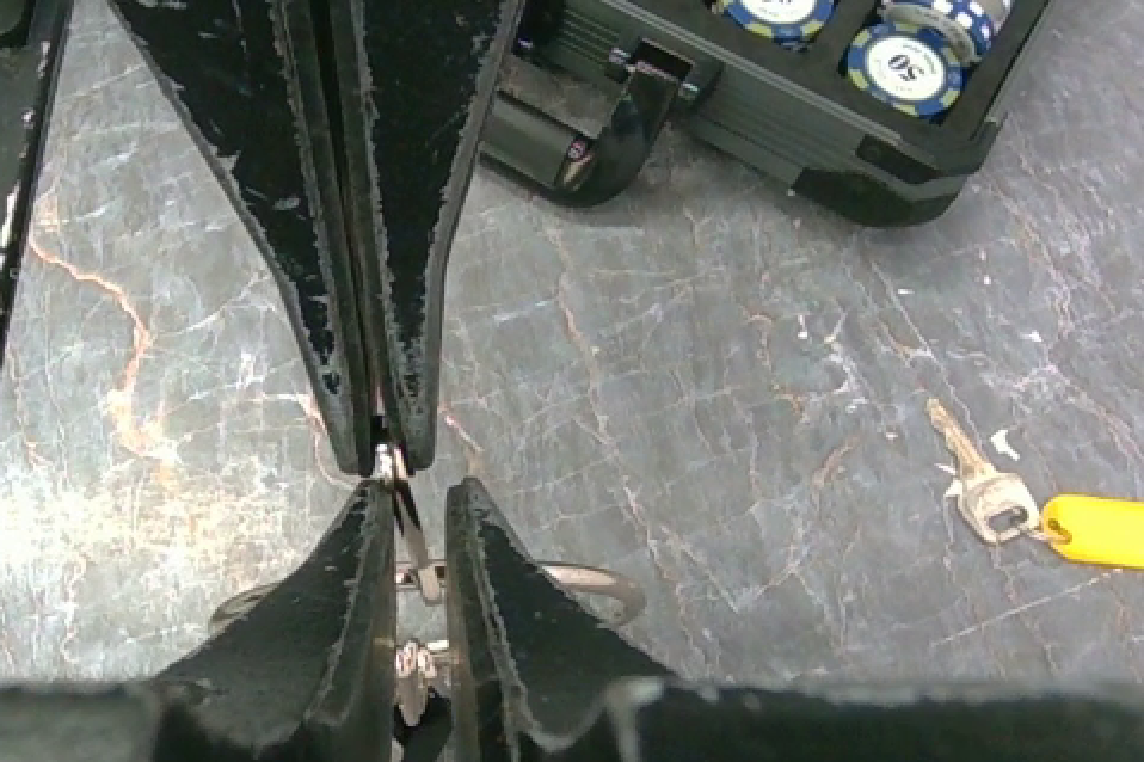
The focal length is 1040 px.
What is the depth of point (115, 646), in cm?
32.5
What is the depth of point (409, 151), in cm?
10.5
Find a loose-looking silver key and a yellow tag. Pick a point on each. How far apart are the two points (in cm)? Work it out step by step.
Loose-looking silver key: at (997, 502), depth: about 34.2 cm
Yellow tag: at (1130, 533), depth: about 33.3 cm
Difference across the image: about 4.0 cm
Depth difference = 34.2 - 33.3 = 0.9 cm
Distance = sqrt(difference across the image^2 + depth difference^2) = sqrt(4.0^2 + 0.9^2) = 4.1 cm
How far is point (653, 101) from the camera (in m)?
0.356
